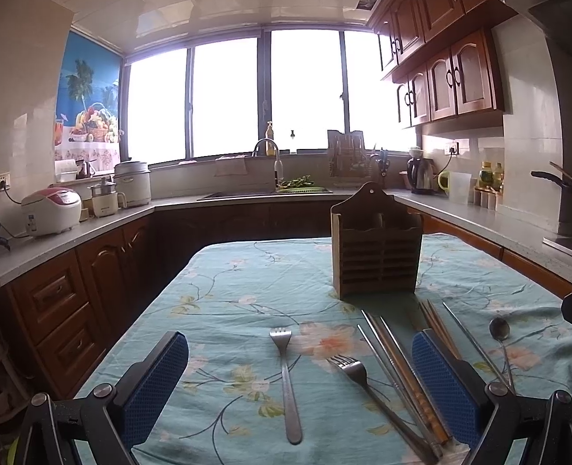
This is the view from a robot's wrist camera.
**distance from camera to the floral tablecloth at column 231, row 305? A rough figure will do. Don't use digits.**
sixteen inches

**Find the real distance, not the image one, between the spot at column 329, row 222 and the floral tablecloth at column 231, row 305. A rough figure will do. Don't use digits.**
forty inches

**Can you see whether the spot at column 335, row 335 or the spot at column 439, row 461 is farther from the camera?**
the spot at column 335, row 335

